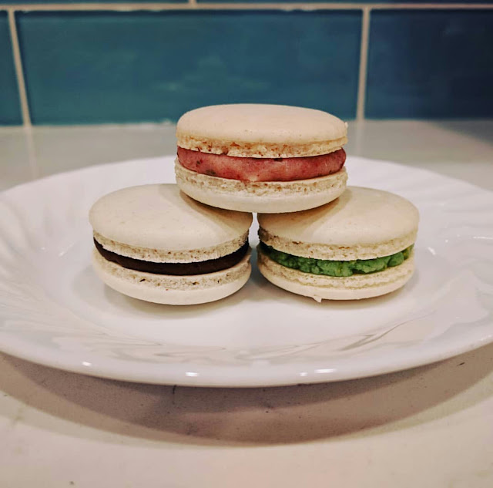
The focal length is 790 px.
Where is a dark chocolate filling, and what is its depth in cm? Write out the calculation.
Pixel: (176, 267)
Endpoints: (100, 253), (237, 262)
Apparent size = √((237 − 100)² + (262 − 253)²) = 137 px
Real size ≈ 3.9 cm
Depth = focal length × real size ÷ apparent size = 790 × 3.9 ÷ 137 = 22.5 cm
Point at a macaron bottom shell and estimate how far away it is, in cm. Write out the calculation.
Pixel: (261, 192)
Endpoints: (179, 187), (341, 193)
Apparent size = √((341 − 179)² + (193 − 187)²) = 162 px
Real size ≈ 4.6 cm
Depth = focal length × real size ÷ apparent size = 790 × 4.6 ÷ 162 = 22.4 cm
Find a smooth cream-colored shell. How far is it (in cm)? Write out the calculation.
Pixel: (261, 130)
Endpoints: (176, 129), (346, 133)
Apparent size = √((346 − 176)² + (133 − 129)²) = 170 px
Real size ≈ 4.8 cm
Depth = focal length × real size ÷ apparent size = 790 × 4.8 ÷ 170 = 22.3 cm
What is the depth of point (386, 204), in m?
0.239
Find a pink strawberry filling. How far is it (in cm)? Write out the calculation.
Pixel: (261, 166)
Endpoints: (179, 161), (341, 167)
Apparent size = √((341 − 179)² + (167 − 161)²) = 162 px
Real size ≈ 4.6 cm
Depth = focal length × real size ÷ apparent size = 790 × 4.6 ÷ 162 = 22.4 cm
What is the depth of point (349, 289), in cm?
23.0
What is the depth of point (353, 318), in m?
0.226
